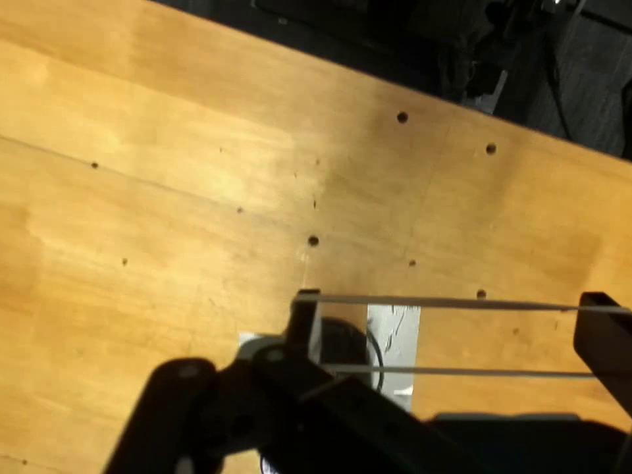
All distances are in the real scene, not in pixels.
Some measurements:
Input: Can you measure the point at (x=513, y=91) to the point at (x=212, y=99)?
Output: around 0.960 meters
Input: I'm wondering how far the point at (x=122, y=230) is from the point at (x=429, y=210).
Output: around 0.271 meters
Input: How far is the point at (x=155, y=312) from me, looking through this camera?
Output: around 0.456 meters
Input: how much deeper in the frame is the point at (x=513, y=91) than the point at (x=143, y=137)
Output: around 0.724 meters
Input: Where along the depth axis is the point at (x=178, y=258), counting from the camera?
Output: around 0.444 meters
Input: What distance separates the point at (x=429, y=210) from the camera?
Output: around 0.417 meters
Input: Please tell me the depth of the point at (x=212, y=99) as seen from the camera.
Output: around 0.415 meters
